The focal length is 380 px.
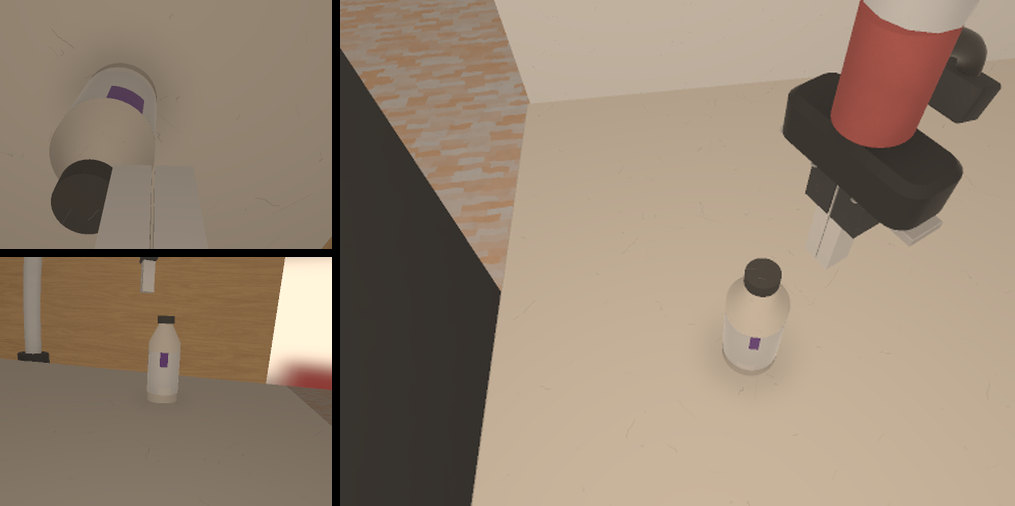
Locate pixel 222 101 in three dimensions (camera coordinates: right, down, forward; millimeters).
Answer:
(45, -19, 304)

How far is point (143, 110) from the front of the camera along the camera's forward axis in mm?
218

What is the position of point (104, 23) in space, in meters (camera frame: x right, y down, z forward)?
(-0.046, -0.076, 0.281)

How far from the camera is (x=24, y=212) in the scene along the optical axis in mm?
341

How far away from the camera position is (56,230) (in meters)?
0.348

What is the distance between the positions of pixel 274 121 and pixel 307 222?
0.336 ft

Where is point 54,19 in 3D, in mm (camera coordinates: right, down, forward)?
(-83, -79, 279)

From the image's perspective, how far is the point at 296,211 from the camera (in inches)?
13.49

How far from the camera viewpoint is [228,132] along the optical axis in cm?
31.4

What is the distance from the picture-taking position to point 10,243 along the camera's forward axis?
1.159ft

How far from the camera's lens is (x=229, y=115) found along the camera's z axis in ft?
1.014

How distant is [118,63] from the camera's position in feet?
0.946

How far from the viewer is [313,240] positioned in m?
0.354
